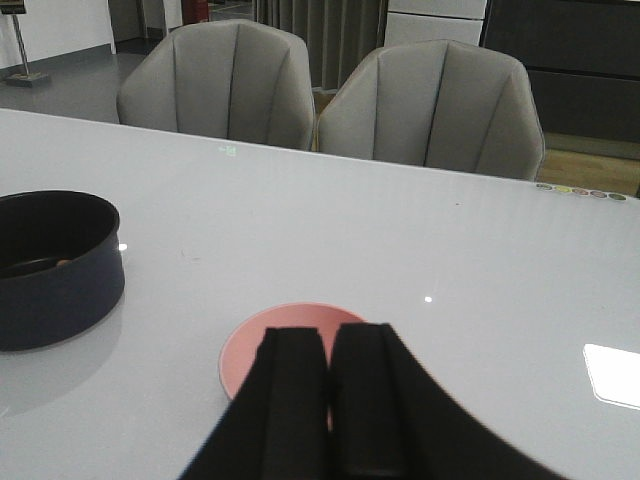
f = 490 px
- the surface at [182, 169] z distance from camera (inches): 32.8
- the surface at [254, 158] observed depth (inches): 35.0
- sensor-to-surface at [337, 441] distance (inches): 3.3
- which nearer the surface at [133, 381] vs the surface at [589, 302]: surface at [133, 381]
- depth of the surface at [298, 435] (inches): 3.1
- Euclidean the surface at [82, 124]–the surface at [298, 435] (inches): 41.9
